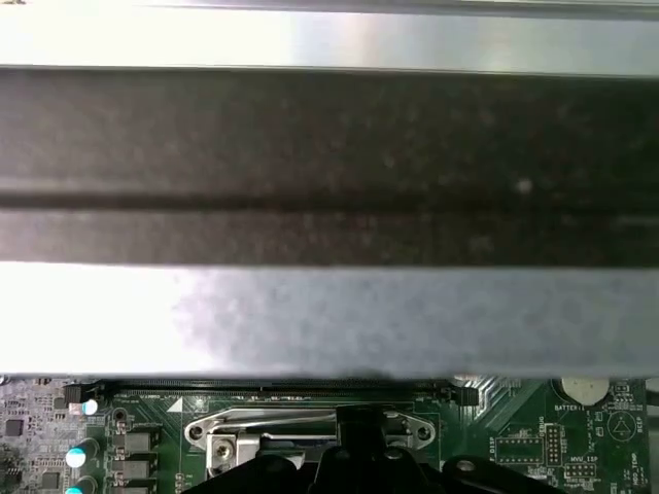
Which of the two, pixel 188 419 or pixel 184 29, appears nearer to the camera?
pixel 188 419

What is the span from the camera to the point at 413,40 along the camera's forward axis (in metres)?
0.214

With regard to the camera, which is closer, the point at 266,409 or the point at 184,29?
the point at 266,409

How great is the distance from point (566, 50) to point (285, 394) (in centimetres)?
21.7

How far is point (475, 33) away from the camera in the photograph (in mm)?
207

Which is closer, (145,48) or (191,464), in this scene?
(191,464)

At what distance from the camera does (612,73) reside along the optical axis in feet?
0.675

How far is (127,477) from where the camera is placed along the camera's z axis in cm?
15.9

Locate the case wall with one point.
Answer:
[330, 154]

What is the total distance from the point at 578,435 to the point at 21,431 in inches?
9.14

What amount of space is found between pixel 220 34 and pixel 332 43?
57 millimetres

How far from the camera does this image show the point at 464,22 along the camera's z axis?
20.7cm

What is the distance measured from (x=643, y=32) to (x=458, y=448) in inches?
8.88

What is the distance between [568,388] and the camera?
166 mm

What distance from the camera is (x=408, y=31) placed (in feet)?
0.689

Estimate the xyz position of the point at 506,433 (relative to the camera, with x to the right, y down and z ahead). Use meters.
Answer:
(0.074, 0.076, 0.170)

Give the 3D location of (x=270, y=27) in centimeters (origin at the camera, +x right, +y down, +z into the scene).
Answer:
(-3.0, -11.3, 20.3)

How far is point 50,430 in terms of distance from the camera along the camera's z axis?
0.166 m
